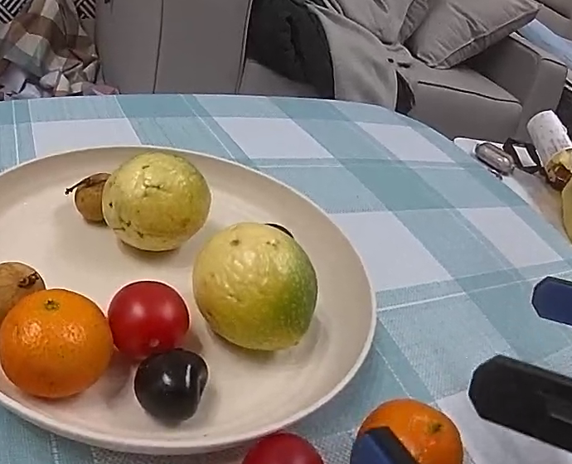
Would you say the side table located at [538, 190] is behind the red tomato located at [147, 320], depth-wise, from the camera's view?
=> Yes
The orange located at [421, 436] from the red tomato located at [147, 320], distance?
=> A straight line from the orange located at [421, 436] to the red tomato located at [147, 320] would be 104mm long.
If I'm looking through this camera, how far away is the cream plate located at [19, 233]?
=> The range from the camera to the cream plate located at [19, 233] is 227mm.
Relative to the camera, is pixel [472, 7] farther off than the orange located at [421, 436]?
=> Yes
Need to know if pixel [4, 65] is further from the camera than pixel [447, 307].
=> Yes
Is pixel [382, 12] nearer than 800mm to the camera or not?
=> No
